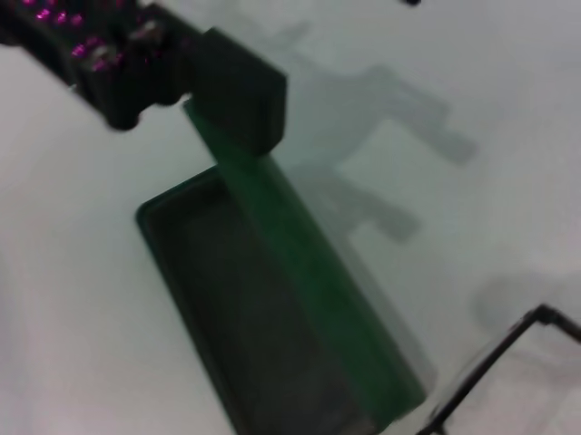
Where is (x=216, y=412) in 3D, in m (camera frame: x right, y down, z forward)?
(-0.039, 0.094, 0.268)

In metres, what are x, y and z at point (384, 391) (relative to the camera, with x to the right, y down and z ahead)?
(0.031, 0.062, 0.196)

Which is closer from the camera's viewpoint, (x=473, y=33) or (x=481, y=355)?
(x=481, y=355)

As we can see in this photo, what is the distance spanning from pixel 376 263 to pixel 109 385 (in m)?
0.148

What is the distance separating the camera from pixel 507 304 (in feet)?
0.909

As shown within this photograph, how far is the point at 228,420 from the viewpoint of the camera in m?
0.266

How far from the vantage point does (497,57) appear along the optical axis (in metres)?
0.332

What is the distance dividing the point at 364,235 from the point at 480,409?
0.333 feet

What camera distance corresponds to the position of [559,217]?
291 millimetres

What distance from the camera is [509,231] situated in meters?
0.290

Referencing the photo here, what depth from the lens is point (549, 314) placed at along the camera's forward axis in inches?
9.22

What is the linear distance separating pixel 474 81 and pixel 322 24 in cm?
10.1

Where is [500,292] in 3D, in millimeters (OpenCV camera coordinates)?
(103, 37, 279)

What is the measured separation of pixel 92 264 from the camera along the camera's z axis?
301 millimetres

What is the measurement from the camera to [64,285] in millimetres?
297

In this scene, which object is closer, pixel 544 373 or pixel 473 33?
pixel 544 373

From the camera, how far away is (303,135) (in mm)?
321

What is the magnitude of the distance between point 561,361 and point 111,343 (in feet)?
0.731

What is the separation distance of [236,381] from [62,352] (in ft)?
0.298

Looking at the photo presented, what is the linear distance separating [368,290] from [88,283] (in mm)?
149
